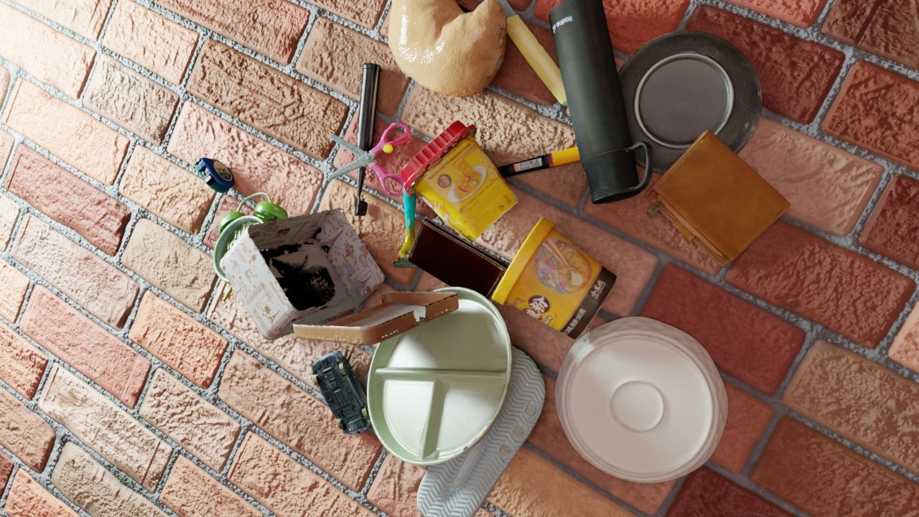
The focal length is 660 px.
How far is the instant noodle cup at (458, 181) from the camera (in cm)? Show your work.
Edges: (425, 146), (492, 223)
Physical span across the line of sight ≈ 13.1 cm
Span in pixels = √((492 − 425)² + (223 − 146)²) = 102 px
Distance from the camera = focal length × physical span / span in pixels = 660 × 13.1 / 102 = 84.8 cm
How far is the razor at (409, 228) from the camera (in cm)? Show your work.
Edges: (404, 188), (401, 267)
Physical span across the line of sight ≈ 10.8 cm
Span in pixels = √((404 − 401)² + (267 − 188)²) = 79 px
Distance from the camera = focal length × physical span / span in pixels = 660 × 10.8 / 79 = 90.2 cm
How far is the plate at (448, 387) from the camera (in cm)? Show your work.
Edges: (439, 288), (439, 463)
Physical span across the line of sight ≈ 22.3 cm
Span in pixels = 463 − 288 = 175 px
Distance from the camera = focal length × physical span / span in pixels = 660 × 22.3 / 175 = 84.1 cm
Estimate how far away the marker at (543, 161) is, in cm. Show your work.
Edges: (500, 173), (578, 153)
Physical span across the line of sight ≈ 10.5 cm
Span in pixels = √((578 − 500)² + (173 − 153)²) = 81 px
Distance from the camera = focal length × physical span / span in pixels = 660 × 10.5 / 81 = 85.6 cm
